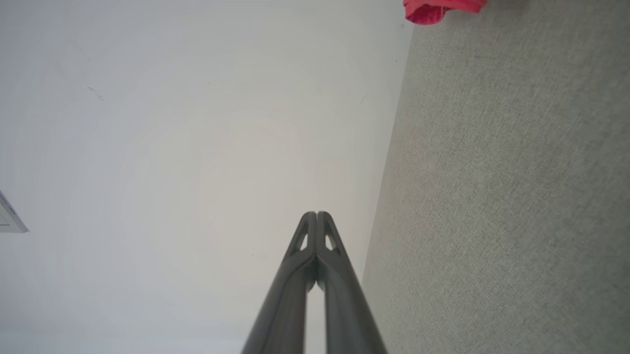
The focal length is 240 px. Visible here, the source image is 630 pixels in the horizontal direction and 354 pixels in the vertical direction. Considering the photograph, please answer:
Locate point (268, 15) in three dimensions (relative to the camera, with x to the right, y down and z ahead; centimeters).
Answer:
(-8.9, -31.0, 46.4)

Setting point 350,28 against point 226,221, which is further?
point 226,221

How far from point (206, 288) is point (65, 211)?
1.341 ft

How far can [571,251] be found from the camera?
0.373 feet

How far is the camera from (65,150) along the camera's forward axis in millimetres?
504

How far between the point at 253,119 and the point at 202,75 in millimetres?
132

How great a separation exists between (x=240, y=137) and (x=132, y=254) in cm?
44.4

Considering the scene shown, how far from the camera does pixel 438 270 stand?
226 mm

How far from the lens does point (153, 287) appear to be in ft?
2.278

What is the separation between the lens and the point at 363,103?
0.564 metres

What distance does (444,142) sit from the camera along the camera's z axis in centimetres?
22.1

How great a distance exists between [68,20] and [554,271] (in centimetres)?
72.5

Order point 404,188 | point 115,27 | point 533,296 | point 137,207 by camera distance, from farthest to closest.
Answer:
1. point 137,207
2. point 115,27
3. point 404,188
4. point 533,296

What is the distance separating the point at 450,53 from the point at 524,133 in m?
0.113

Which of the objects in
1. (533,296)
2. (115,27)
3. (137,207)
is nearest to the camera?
(533,296)

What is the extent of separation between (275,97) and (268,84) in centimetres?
2.9

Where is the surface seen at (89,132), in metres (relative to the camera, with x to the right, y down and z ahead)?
(-0.477, -0.090, 0.498)

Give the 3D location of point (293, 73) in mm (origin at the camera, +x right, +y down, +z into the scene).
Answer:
(-44, -219, 518)

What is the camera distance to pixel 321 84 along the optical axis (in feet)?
1.757

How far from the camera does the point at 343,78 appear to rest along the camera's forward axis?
0.536 m

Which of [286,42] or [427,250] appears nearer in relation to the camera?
[427,250]

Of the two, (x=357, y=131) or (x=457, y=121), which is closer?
(x=457, y=121)

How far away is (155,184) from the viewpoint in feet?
1.855
